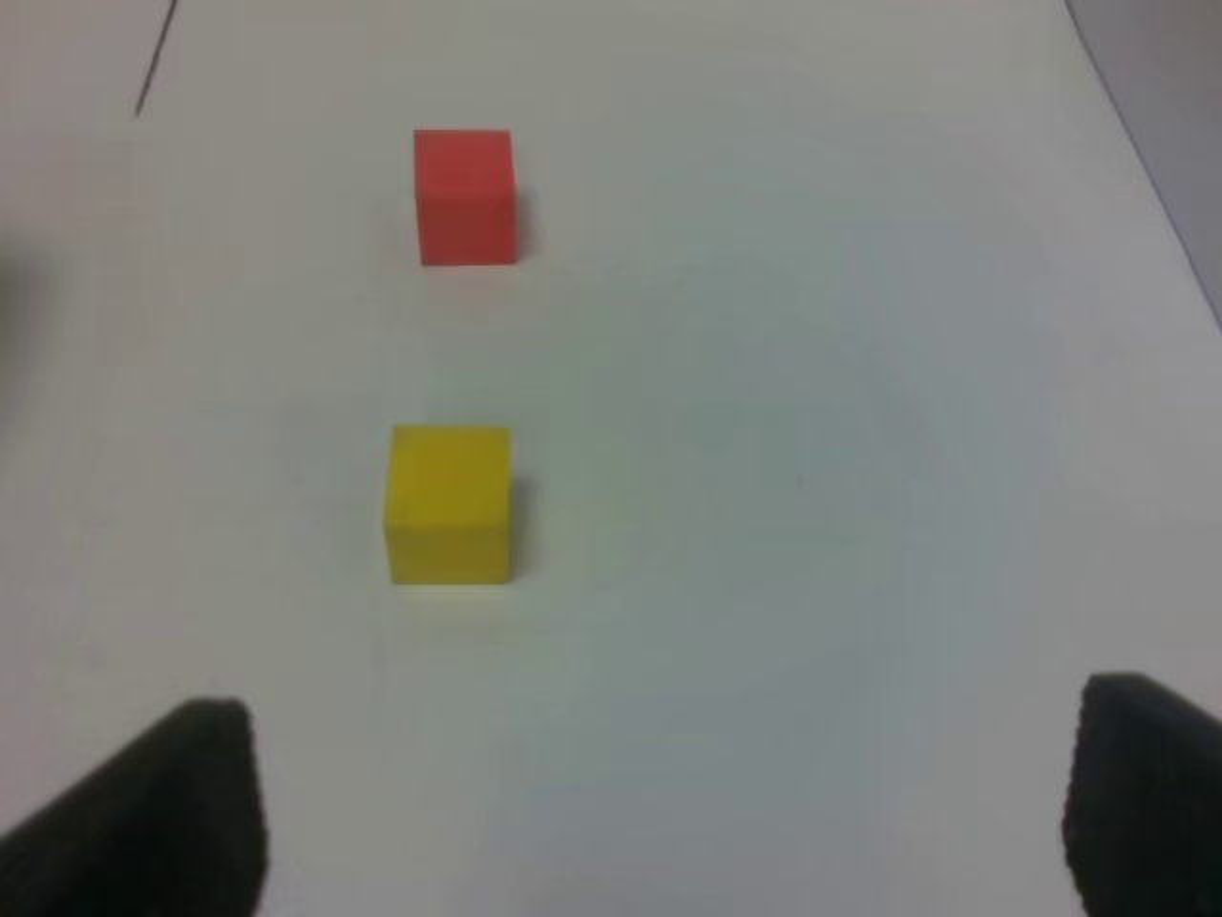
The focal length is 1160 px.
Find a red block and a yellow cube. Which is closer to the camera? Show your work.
Red block: pixel (464, 167), depth ≈ 48.4 cm
Yellow cube: pixel (447, 478), depth ≈ 38.8 cm
Depths: 38.8 < 48.4
Answer: yellow cube
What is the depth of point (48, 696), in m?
0.371
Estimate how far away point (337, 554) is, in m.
0.411
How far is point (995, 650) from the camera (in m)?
0.407
